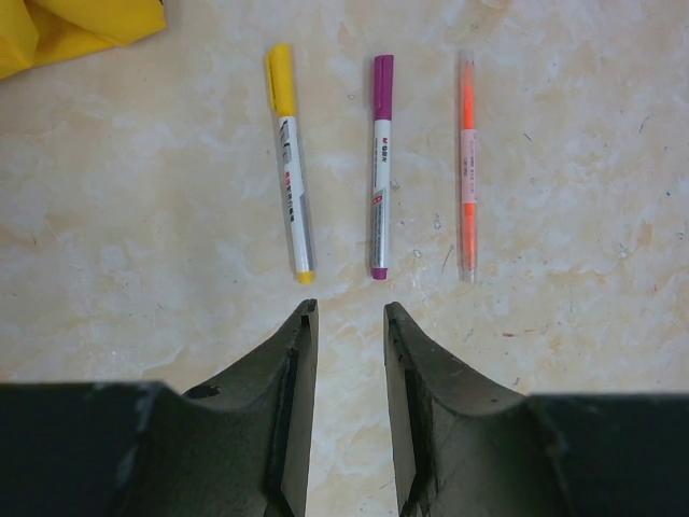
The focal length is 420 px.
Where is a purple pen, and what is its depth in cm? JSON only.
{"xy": [383, 64], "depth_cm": 25.6}
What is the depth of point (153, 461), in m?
0.034
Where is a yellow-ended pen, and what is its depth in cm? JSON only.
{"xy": [281, 81], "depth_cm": 24.5}
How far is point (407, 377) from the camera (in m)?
0.084
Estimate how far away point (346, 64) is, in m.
0.262
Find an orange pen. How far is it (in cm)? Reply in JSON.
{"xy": [467, 135], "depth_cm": 27.4}
